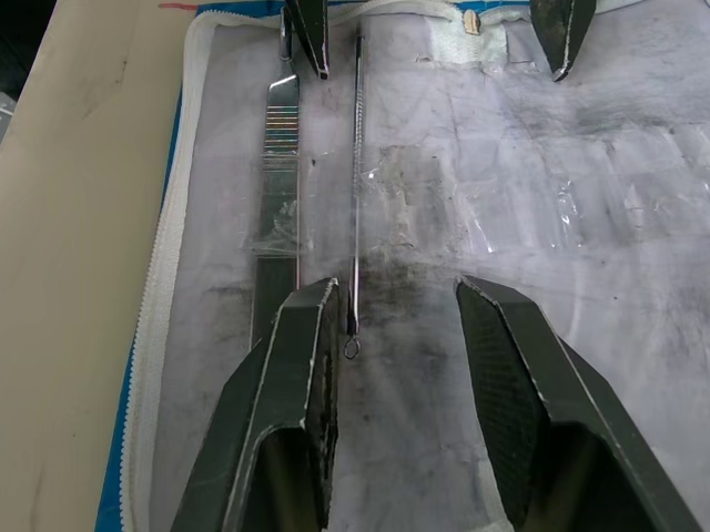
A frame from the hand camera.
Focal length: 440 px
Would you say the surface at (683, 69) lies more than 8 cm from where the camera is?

yes

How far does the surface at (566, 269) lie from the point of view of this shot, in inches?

4.0 in

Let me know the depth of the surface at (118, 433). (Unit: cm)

9.0 cm

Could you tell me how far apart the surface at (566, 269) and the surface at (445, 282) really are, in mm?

29 mm

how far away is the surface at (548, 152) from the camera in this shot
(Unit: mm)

115 mm

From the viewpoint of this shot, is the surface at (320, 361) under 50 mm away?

no

